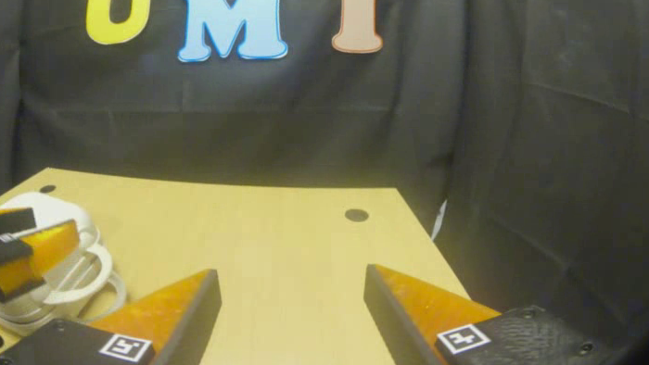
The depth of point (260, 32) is 0.691 m.
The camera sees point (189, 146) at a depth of 0.803 m.
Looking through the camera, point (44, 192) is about 0.536 m away.
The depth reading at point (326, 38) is 0.714 m.
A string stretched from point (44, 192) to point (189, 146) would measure 0.474 m.
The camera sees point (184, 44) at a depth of 0.685 m.
